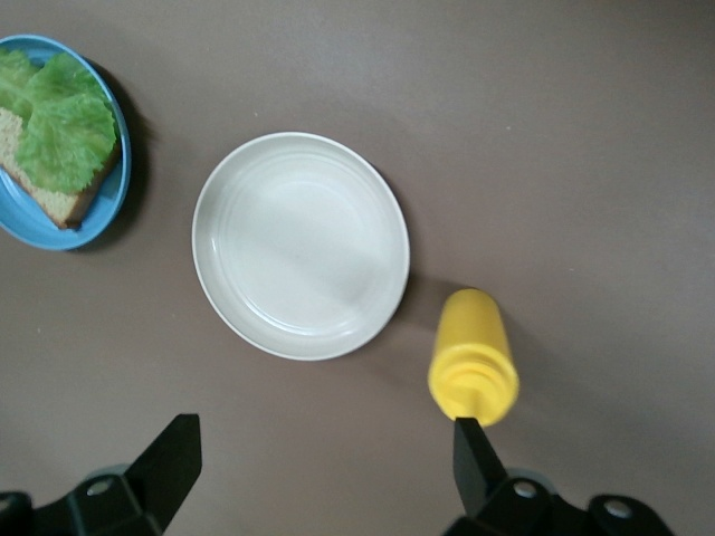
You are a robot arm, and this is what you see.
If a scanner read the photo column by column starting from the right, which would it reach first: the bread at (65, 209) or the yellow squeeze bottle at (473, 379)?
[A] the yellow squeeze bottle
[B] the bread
A

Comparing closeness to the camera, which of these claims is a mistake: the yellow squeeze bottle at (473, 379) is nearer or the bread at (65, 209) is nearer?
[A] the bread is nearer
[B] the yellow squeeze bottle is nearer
A

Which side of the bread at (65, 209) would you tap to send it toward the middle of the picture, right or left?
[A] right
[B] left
B

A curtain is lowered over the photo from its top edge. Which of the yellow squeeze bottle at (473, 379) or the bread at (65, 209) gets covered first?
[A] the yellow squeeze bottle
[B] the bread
B

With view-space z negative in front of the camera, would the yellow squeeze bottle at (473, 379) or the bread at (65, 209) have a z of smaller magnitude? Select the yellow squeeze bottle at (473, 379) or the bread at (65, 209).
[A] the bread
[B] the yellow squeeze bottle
B

